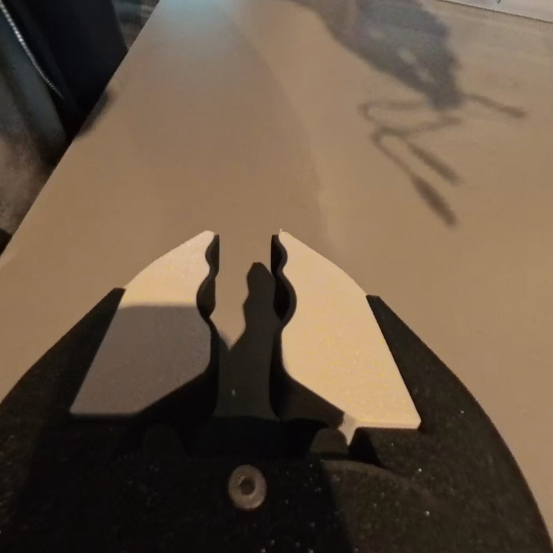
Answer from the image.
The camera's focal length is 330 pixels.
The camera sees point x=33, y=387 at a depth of 6.4 centimeters.
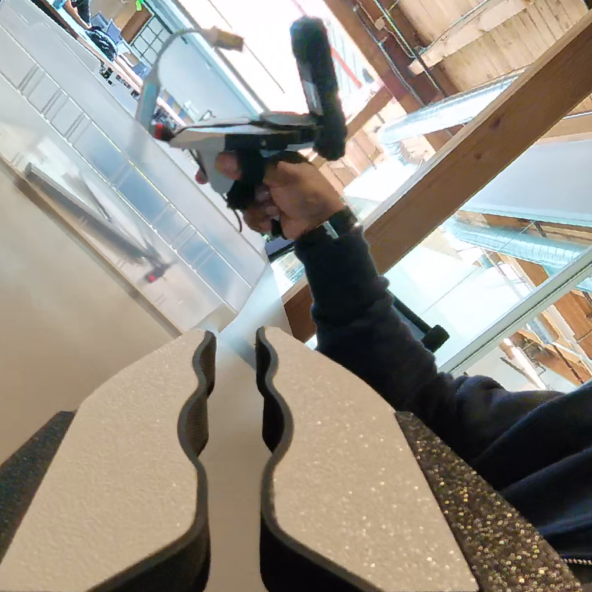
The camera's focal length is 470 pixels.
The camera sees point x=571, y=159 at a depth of 446.1 centimeters.
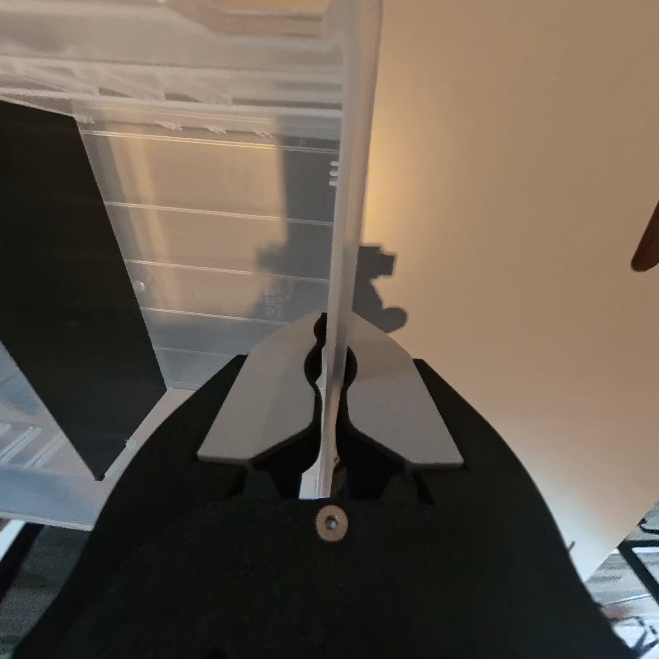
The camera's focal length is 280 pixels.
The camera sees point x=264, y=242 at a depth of 17.5 centimeters.
